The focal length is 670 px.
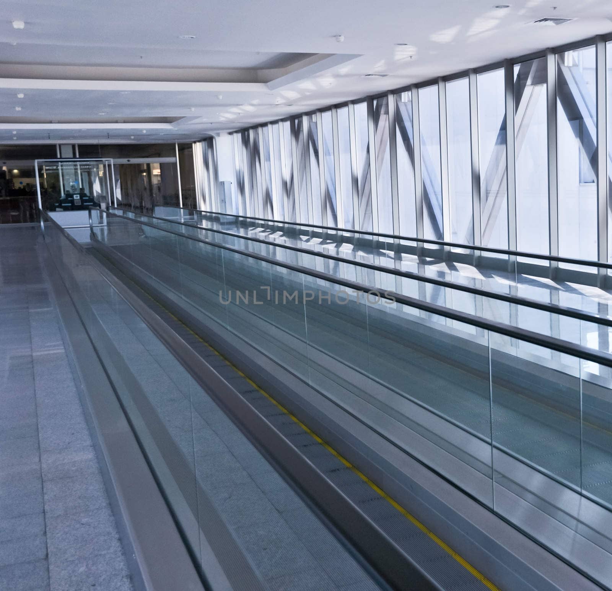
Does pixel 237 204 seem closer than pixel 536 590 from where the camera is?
No

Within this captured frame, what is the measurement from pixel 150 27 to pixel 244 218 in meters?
8.19

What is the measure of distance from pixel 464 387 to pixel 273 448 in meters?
2.77

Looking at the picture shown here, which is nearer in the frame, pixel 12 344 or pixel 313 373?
pixel 313 373

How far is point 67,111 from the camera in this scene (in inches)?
702

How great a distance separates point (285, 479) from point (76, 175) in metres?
30.1

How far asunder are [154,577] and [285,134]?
21.7 meters

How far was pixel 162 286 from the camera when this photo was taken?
11383 millimetres

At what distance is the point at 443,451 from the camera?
449cm

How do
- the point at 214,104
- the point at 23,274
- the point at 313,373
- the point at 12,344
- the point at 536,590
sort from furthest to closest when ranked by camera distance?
the point at 214,104 > the point at 23,274 > the point at 12,344 > the point at 313,373 > the point at 536,590

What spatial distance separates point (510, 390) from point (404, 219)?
13.3 meters

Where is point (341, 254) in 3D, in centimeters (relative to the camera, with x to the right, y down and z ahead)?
(65, -75, 1219)

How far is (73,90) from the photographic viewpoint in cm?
1362

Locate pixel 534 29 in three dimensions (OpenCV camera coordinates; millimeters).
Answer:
(3325, -3880, 9789)

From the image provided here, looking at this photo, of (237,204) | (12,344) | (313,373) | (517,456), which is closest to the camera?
(517,456)

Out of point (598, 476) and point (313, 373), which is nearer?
point (598, 476)

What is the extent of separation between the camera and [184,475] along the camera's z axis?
2.94 m

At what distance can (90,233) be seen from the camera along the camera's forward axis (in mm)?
19578

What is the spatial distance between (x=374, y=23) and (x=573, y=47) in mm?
4002

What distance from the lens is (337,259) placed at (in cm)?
693

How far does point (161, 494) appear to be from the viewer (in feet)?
11.3

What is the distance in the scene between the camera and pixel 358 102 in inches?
716

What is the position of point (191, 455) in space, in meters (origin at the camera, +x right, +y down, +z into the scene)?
(-0.45, 0.64, 2.67)
